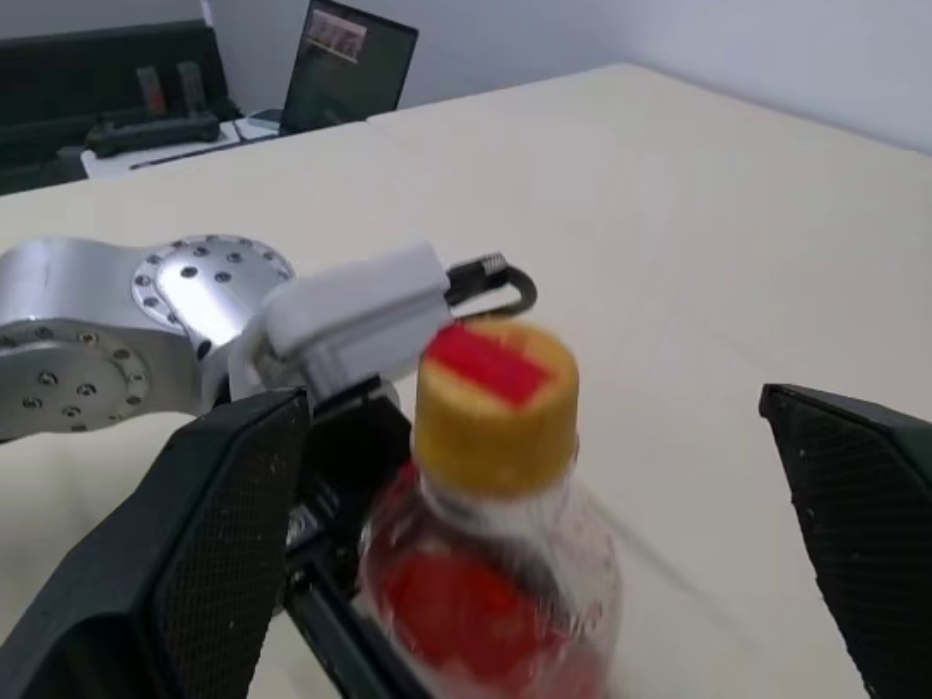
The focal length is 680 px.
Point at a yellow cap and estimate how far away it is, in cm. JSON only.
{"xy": [499, 384], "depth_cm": 11.2}
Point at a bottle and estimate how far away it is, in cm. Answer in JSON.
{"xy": [490, 506], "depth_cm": 12.2}
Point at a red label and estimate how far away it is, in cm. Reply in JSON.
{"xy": [465, 352], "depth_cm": 11.8}
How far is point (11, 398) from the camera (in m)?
0.22
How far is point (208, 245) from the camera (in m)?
0.24
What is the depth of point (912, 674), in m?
0.07
